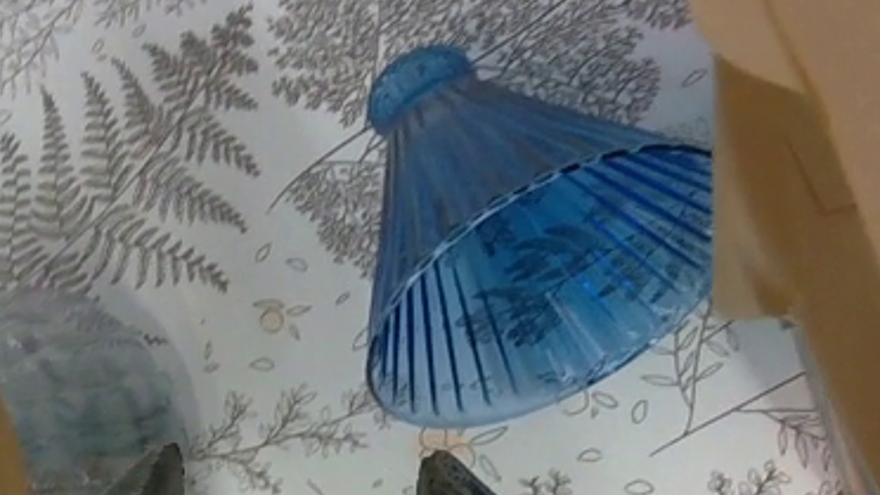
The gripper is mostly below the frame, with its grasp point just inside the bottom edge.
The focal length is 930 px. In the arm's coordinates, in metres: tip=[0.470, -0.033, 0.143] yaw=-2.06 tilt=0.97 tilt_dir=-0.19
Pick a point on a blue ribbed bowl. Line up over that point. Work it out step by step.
Blue ribbed bowl: at (542, 245)
Spot straight below the gripper: (455, 440)
Offset right in the picture ≈ 0.020 m
Offset up in the picture ≈ 0.054 m
Picture right, in the arm's axes = (cos(yaw), sin(yaw)) = (cos(-2.06), sin(-2.06)) = (-0.470, -0.883)
Picture up, in the arm's axes = (-sin(yaw), cos(yaw)) = (0.883, -0.470)
Move = offset right * picture right + offset up * picture up = 0.020 * (-0.470, -0.883) + 0.054 * (0.883, -0.470) = (0.038, -0.043) m
Target = tip + move = (0.470, -0.033) + (0.038, -0.043) = (0.508, -0.076) m
Length of the move = sqrt(0.038^2 + (-0.043)^2) = 0.057 m
Lined up before moving (within 0.02 m)? 0.057 >= 0.02, so no
